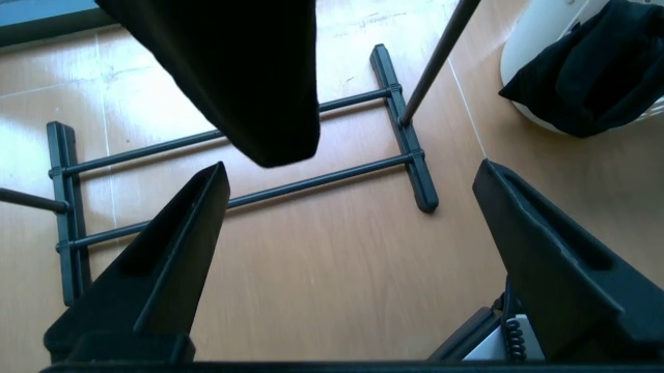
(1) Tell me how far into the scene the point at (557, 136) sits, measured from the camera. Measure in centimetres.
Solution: 74.1
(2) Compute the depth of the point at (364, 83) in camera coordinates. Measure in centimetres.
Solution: 75.7
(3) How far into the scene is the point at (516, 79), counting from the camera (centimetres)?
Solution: 61.0
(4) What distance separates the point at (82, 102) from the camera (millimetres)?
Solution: 730
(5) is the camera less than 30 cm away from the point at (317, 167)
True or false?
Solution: False
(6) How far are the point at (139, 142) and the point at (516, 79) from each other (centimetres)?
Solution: 74.8
